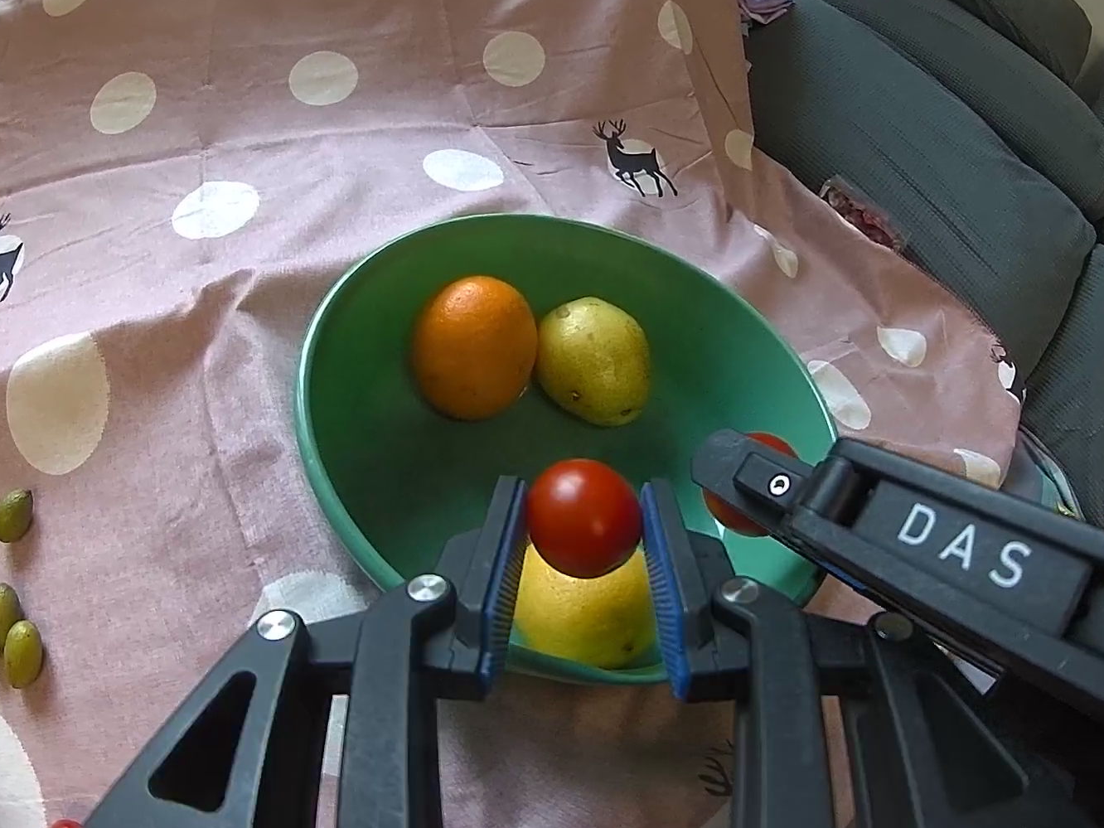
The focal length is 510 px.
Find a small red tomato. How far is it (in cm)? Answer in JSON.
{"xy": [582, 513], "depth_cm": 10.7}
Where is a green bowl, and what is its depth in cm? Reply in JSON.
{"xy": [398, 476], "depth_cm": 18.8}
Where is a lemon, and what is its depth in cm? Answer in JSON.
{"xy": [591, 622], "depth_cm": 13.8}
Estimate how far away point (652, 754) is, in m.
0.140
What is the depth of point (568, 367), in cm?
22.8
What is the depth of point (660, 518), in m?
0.102
